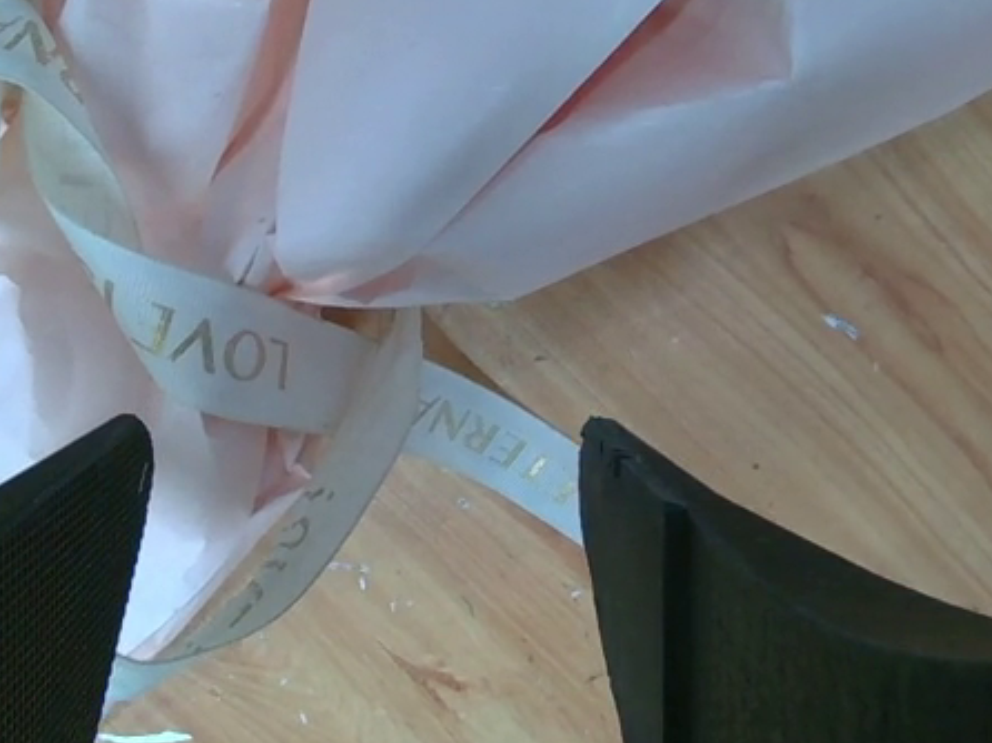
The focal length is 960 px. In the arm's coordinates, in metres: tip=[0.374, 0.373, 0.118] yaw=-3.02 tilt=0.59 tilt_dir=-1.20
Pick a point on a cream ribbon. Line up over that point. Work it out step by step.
Cream ribbon: pixel (361, 394)
Spot straight below the gripper: (425, 315)
Offset right in the picture: about -0.012 m
Offset up in the picture: about -0.013 m
Picture right, in the arm's axes = (cos(yaw), sin(yaw)) = (cos(-3.02), sin(-3.02)) = (-0.993, -0.121)
Picture up, in the arm's axes = (-sin(yaw), cos(yaw)) = (0.121, -0.993)
Move = offset right * picture right + offset up * picture up = -0.012 * (-0.993, -0.121) + (-0.013) * (0.121, -0.993) = (0.010, 0.014) m
Goal = tip + move = (0.374, 0.373) + (0.010, 0.014) = (0.384, 0.387) m
Length of the move = sqrt(0.010^2 + 0.014^2) = 0.017 m
Lined up already (within 0.02 m)? 0.017 < 0.02, so yes
